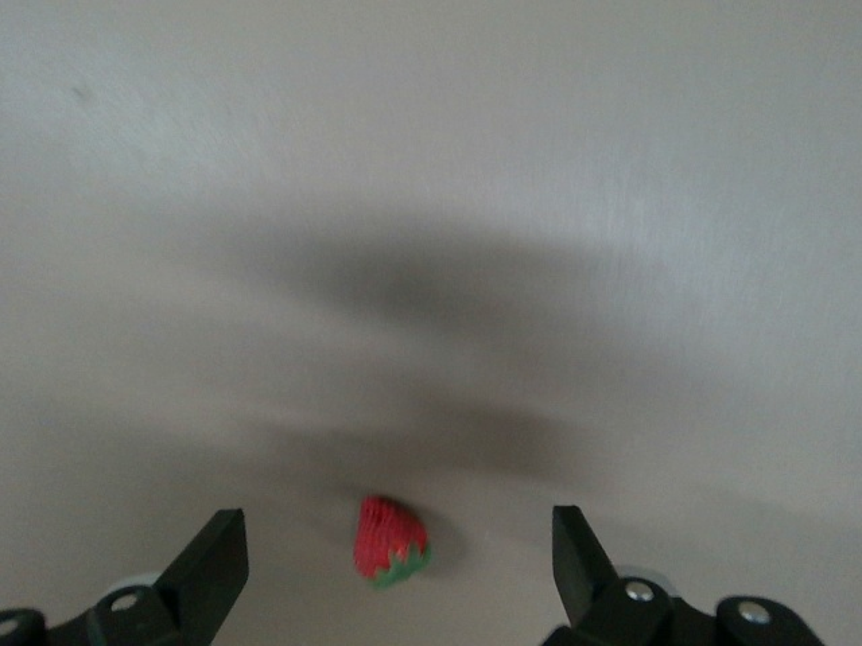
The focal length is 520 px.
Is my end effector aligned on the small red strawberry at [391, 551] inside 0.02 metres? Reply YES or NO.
NO
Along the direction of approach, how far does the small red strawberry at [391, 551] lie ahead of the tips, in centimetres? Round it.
about 4 centimetres
